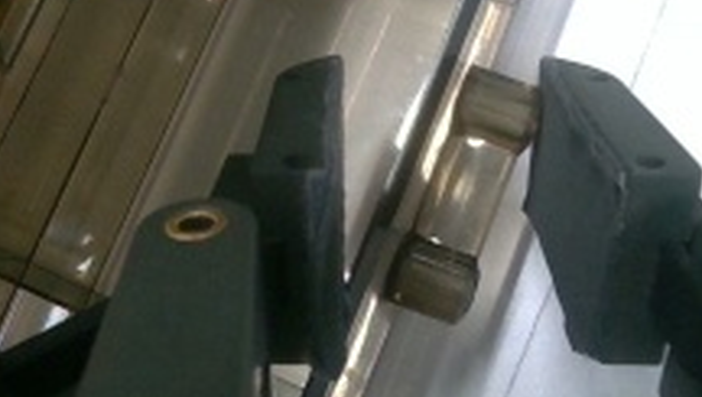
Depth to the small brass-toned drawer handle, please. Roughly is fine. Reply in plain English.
Maybe 10 cm.
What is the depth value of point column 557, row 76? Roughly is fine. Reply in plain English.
Approximately 9 cm.
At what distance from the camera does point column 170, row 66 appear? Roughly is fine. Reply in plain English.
Roughly 13 cm from the viewpoint.
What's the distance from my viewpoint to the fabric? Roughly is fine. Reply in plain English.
I don't see any fabric in this image.
